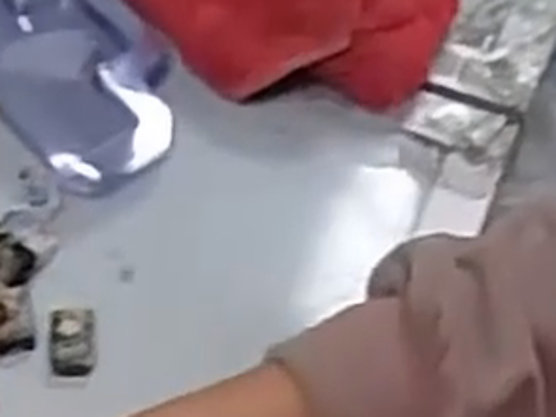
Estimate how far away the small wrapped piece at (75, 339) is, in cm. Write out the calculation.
Endpoints: (72, 307), (72, 379)
Real size ≈ 2.8 cm
Size in pixels = 379 - 307 = 72 px
Focal length ≈ 1310 px
Depth = focal length × real size / size in pixels = 1310 × 2.8 / 72 = 50.9 cm
